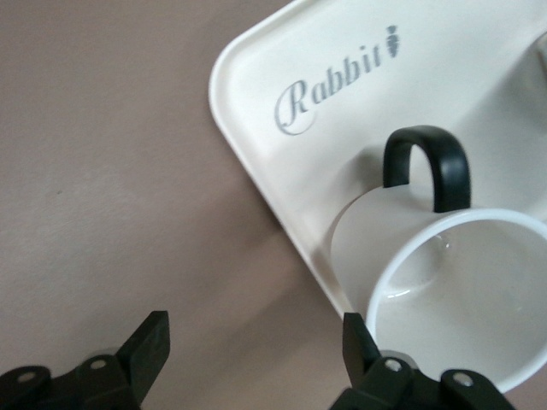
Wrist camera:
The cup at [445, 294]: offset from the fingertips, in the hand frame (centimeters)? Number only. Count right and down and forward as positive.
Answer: [11.9, -0.3, 4.8]
